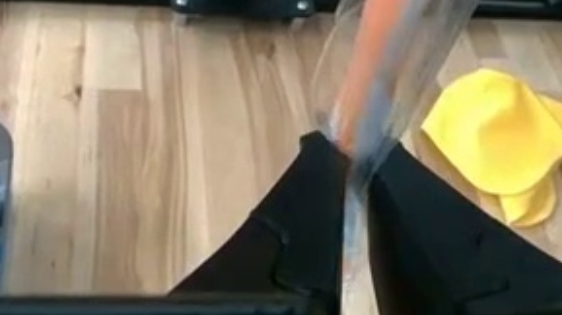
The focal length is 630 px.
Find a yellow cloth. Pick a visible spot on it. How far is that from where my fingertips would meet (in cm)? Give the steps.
Where the fingertips would meet: pixel (356, 179), depth ≈ 11.0 cm
Yellow cloth: pixel (502, 131), depth ≈ 52.4 cm
Ahead = object depth - fingertip depth = 52.4 - 11.0 = 41.4 cm
Right of the fingertips ≈ 16.1 cm
Down from the fingertips ≈ 3.2 cm
Total distance = sqrt(ahead^2 + right^2 + down^2) = sqrt(41.4^2 + 16.1^2 + 3.2^2) = 44.5 cm
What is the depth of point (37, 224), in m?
0.42
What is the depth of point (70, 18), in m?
0.53
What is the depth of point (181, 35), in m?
0.54
